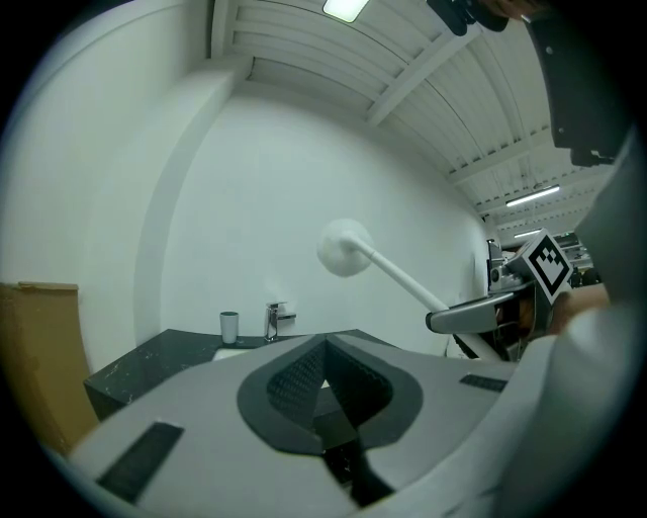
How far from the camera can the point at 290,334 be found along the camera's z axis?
82.0 cm

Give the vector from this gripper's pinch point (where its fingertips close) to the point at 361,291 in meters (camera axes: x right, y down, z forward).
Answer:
(0.252, 0.180, 0.942)

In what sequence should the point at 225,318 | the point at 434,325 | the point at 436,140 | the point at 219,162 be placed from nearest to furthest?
the point at 434,325
the point at 225,318
the point at 219,162
the point at 436,140

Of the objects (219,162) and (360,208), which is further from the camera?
(360,208)

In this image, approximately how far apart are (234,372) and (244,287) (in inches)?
32.27

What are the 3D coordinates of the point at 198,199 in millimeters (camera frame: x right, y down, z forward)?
(-719, -338, 692)

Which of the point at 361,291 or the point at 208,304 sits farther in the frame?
the point at 361,291

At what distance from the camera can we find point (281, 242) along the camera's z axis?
877 mm

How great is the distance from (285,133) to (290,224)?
2.586ft

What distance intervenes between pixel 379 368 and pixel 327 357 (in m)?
0.049

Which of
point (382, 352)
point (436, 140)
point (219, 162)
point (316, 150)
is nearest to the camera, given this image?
point (382, 352)

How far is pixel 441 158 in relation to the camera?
6.949 feet

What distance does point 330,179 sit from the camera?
3.554ft

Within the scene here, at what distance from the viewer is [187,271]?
0.639 m

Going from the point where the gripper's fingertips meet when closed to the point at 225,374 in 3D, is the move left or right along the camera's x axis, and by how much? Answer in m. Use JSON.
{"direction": "left", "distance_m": 0.051}

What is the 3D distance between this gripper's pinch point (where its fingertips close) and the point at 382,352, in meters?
0.043

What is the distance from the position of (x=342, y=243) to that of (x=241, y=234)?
0.723m

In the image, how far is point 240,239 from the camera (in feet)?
2.555

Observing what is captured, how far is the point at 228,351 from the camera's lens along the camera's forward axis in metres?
0.554

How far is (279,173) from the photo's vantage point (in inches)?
36.28

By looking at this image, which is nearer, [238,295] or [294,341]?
[294,341]

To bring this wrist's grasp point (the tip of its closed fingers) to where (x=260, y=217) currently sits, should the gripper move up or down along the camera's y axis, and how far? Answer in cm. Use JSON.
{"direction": "up", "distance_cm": 30.1}

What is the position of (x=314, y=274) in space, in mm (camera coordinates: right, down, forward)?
(-61, 97, 934)

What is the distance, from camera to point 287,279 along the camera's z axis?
86.4cm

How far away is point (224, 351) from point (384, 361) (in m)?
0.763

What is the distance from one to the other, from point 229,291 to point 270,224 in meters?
0.445

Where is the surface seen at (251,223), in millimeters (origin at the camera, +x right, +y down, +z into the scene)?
(-422, -207, 814)
